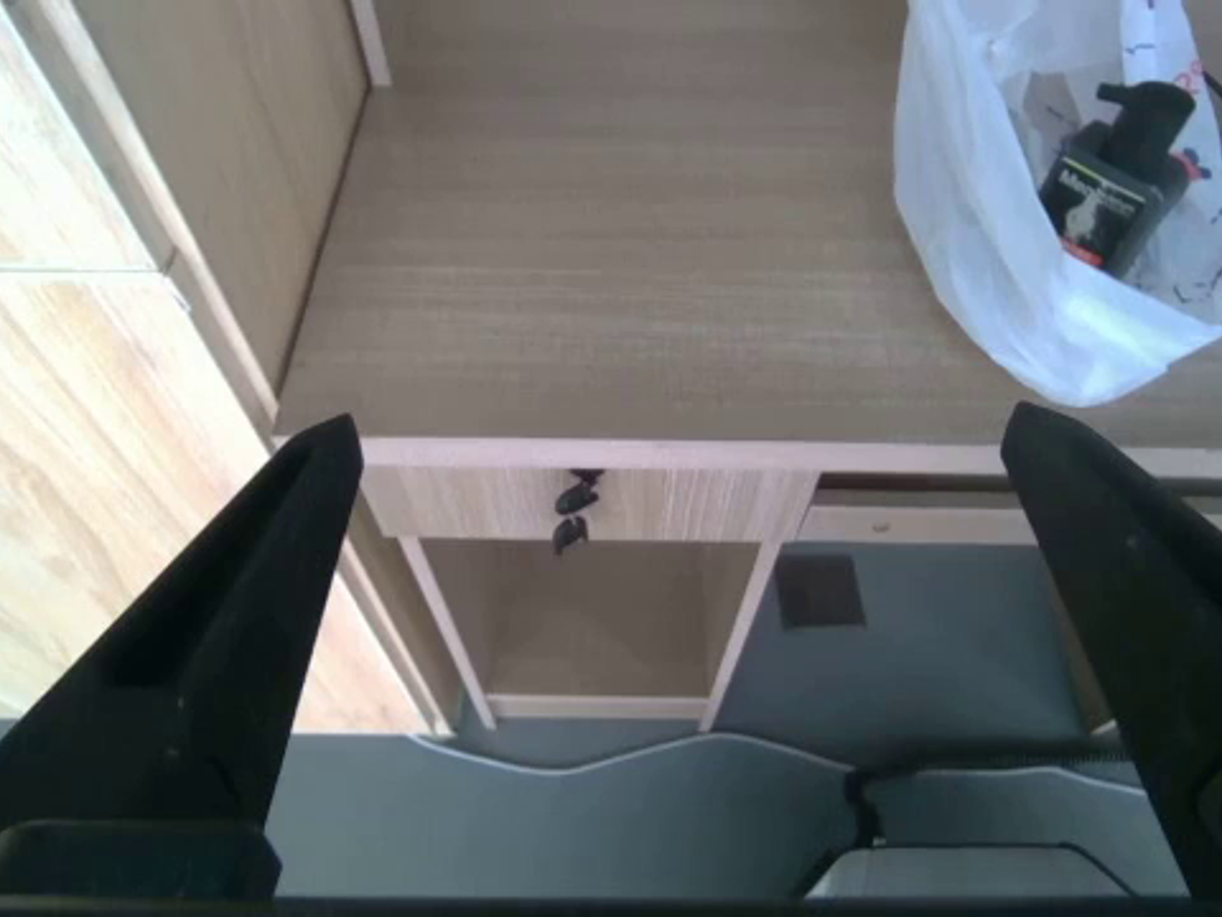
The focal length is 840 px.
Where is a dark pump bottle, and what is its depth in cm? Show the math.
Position in the image: (1118, 177)
Edge pixels: (1070, 138), (1175, 200)
Size in the image = sqrt((1175 - 1070)^2 + (200 - 138)^2) = 122 px
Real size ≈ 6.3 cm
Depth = focal length * real size / size in the image = 840 * 6.3 / 122 = 43.4 cm
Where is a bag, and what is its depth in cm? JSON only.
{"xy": [1011, 62], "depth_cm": 61.0}
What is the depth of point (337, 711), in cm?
95.6
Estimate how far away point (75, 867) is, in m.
0.064
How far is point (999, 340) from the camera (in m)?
0.446
